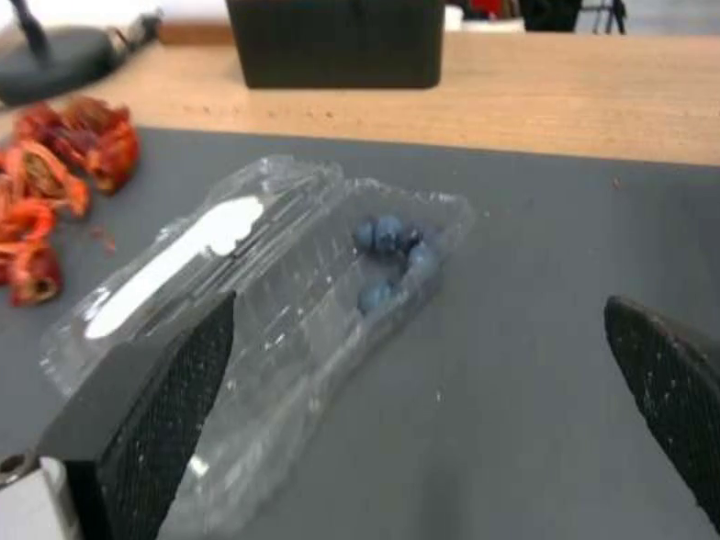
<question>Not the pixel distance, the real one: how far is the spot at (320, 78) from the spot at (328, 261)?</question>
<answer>~24.3 centimetres</answer>
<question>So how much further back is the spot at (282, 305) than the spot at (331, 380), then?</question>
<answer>~4.2 centimetres</answer>
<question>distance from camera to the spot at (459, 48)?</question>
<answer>~55.4 centimetres</answer>
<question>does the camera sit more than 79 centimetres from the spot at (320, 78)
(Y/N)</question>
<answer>N</answer>
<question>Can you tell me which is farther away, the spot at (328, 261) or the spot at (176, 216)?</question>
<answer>The spot at (176, 216)</answer>
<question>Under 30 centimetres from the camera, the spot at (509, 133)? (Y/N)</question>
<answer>N</answer>
